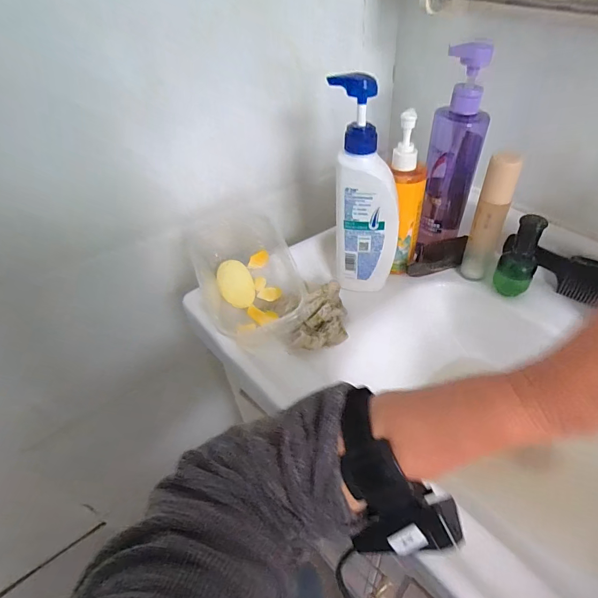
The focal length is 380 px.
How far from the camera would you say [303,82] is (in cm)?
57.2

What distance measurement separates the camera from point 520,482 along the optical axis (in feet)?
1.30

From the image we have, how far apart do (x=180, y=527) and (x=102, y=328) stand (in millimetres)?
427

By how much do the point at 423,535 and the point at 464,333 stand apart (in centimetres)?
32.9

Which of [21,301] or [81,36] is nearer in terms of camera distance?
[81,36]

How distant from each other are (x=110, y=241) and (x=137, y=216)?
0.05m

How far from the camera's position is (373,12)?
0.58m

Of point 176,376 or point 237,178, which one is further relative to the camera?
point 176,376

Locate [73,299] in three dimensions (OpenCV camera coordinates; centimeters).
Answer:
(-27.6, 0.7, 52.5)

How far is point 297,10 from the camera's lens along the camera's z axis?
20.84 inches

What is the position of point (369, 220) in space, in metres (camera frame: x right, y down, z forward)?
(0.090, -0.091, 0.469)

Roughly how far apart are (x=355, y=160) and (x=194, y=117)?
202 mm

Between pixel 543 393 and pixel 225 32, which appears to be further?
pixel 225 32

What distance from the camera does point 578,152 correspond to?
0.47 metres

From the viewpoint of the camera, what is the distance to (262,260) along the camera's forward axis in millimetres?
513

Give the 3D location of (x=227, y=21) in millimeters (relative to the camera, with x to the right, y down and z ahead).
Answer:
(-71, -301, 484)

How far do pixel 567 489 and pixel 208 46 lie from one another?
64.7 cm

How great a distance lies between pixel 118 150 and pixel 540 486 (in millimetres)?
622

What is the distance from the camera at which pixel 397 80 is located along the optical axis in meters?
0.65

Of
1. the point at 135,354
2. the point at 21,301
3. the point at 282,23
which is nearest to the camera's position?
the point at 21,301

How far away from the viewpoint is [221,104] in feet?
1.70

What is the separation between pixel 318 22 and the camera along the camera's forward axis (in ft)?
1.81

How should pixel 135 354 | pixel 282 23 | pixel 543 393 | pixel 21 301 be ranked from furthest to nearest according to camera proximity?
pixel 135 354, pixel 282 23, pixel 21 301, pixel 543 393
